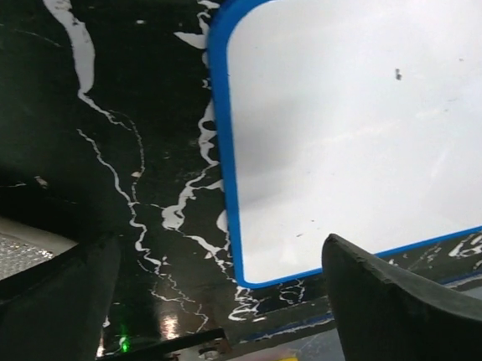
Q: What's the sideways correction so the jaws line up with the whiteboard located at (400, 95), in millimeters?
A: right: 75 millimeters
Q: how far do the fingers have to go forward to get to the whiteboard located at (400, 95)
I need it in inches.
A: 1.8 inches
